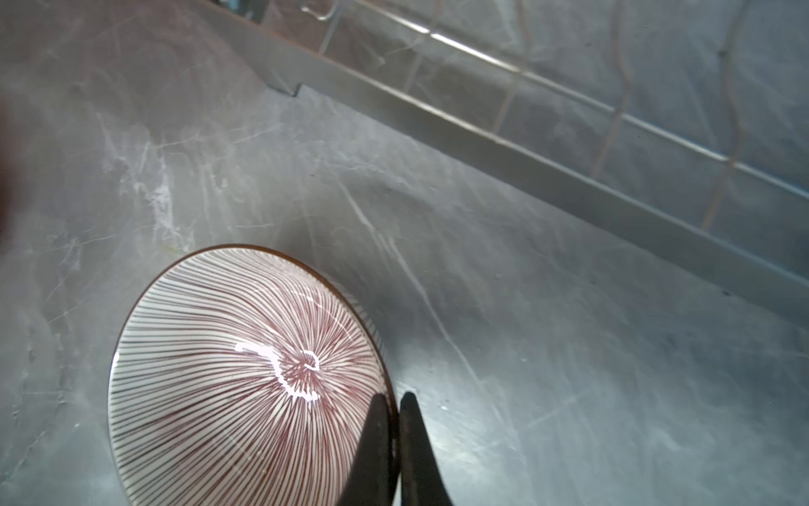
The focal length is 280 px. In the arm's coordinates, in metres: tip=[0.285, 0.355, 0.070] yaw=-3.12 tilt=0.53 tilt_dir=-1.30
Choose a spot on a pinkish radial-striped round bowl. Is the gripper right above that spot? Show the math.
Pinkish radial-striped round bowl: at (248, 375)
Spot straight below the gripper: (412, 355)
Gap right in the picture ~ -0.079 m
Gap up in the picture ~ -0.006 m
Picture right, in the arm's axes = (cos(yaw), sin(yaw)) = (cos(-3.12), sin(-3.12)) = (-1.000, -0.022)
Picture up, in the arm's axes = (-sin(yaw), cos(yaw)) = (0.022, -1.000)
Move = gap right * picture right + gap up * picture up = -0.079 * (-1.000, -0.022) + (-0.006) * (0.022, -1.000) = (0.079, 0.008) m
New position = tip + move = (0.285, 0.355) + (0.079, 0.008) = (0.364, 0.363) m
Length of the move = sqrt(0.079**2 + 0.008**2) = 0.079 m
Lined up (within 0.02 m)? 0.079 >= 0.02, so no
